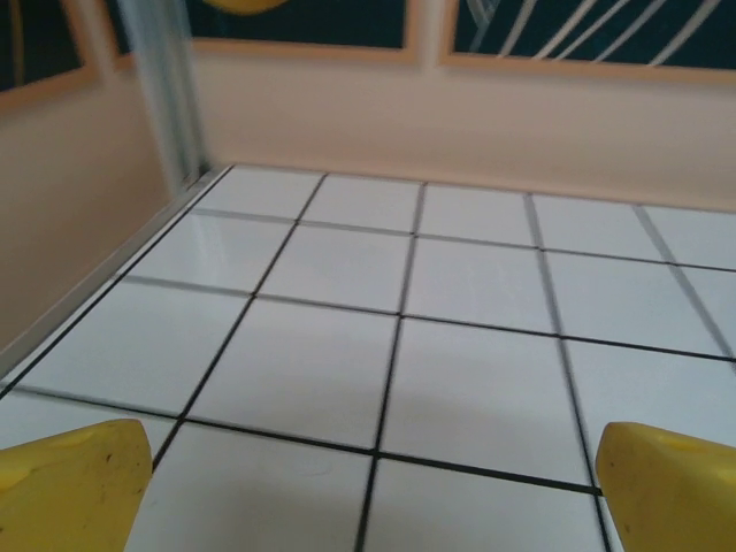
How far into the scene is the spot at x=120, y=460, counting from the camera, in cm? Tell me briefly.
The camera is separated from the spot at x=120, y=460 by 8.5 cm.
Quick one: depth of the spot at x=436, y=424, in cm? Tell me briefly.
The distance between the lens and the spot at x=436, y=424 is 22.9 cm.
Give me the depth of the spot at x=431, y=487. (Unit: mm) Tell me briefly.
The depth of the spot at x=431, y=487 is 202 mm.
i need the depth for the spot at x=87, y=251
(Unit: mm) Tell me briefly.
The z-distance from the camera to the spot at x=87, y=251 is 368 mm.
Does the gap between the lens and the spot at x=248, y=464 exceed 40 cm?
No
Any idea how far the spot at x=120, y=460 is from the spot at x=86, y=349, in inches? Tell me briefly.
Taking depth into account, the spot at x=120, y=460 and the spot at x=86, y=349 are 8.5 in apart.
